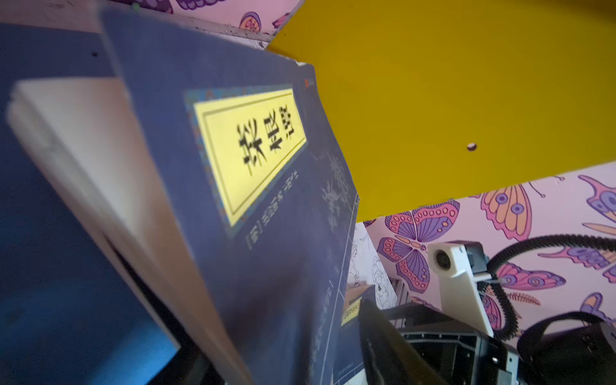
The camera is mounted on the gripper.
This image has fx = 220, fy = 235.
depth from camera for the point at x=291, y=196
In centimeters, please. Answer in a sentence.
The z-distance from the camera to the point at x=291, y=196 is 10.7 centimeters.
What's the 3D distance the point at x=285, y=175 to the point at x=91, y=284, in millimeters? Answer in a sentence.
The distance separating the point at x=285, y=175 and the point at x=91, y=284 is roughly 93 millimeters.
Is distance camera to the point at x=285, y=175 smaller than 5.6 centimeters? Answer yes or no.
no
